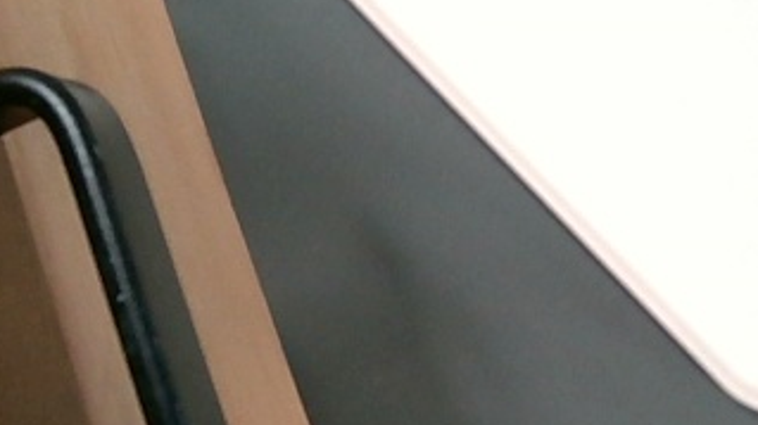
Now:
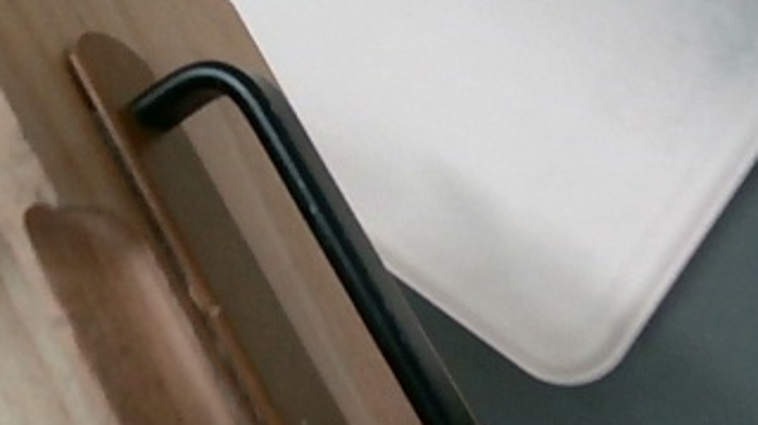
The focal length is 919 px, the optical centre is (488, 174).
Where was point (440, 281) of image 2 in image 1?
[636, 262]
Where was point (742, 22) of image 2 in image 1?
out of view
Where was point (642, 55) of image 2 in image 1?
out of view
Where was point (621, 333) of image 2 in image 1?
out of view
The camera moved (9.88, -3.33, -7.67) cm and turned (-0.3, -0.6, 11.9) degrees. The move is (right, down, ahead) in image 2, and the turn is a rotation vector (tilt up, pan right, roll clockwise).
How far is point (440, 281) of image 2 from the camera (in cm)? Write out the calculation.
In image 1: (636, 262)
Lens distortion: small
Without the rotation = (636, 262) rotated by (0.3, 0.6, -11.9) degrees = (660, 224)
Parallax in x = 660 − 440 = 220 px
Pixels from centre = 660 − 488 = 172 px
Depth = (focal length × move right − pixels from centre × move ahead) / parallax = (919 × 9.88 − 172 × (-7.67)) / 220 = (9079.72 − (-1319.24)) / 220 = 10398.96 / 220 = 47.3 cm
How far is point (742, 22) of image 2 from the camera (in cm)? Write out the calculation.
In image 1: out of view, so can't triangulate
Estimated depth ≈ 43.5 cm
